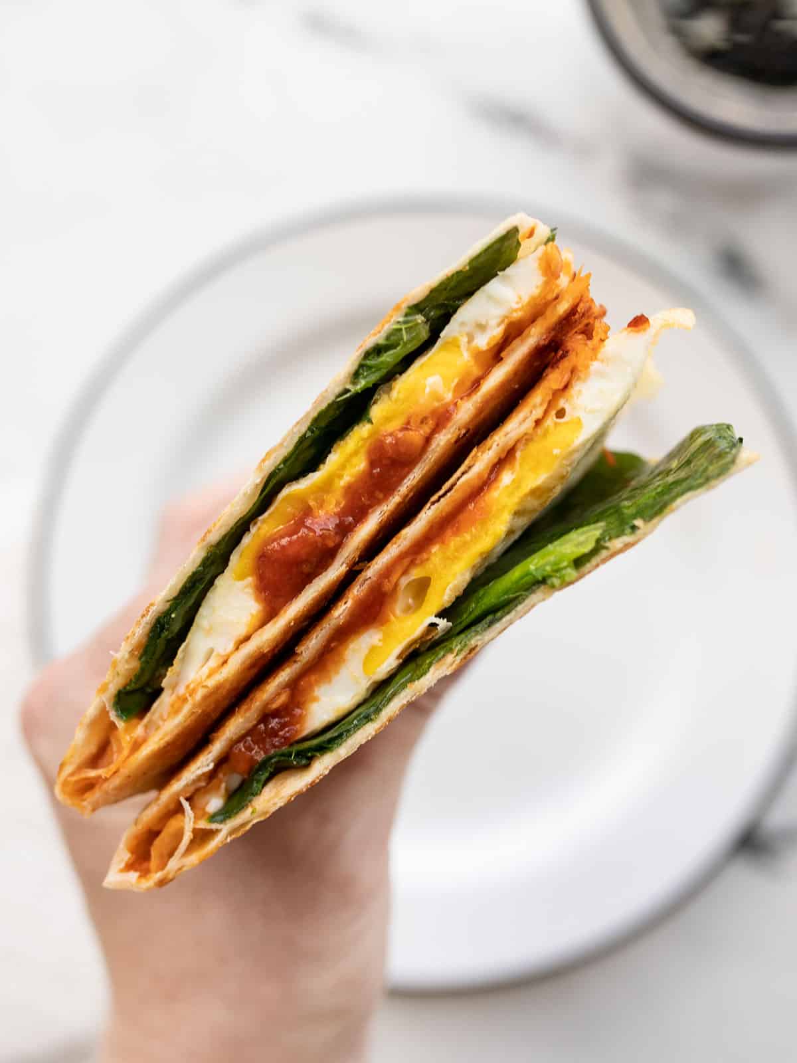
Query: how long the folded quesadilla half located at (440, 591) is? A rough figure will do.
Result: around 6 inches
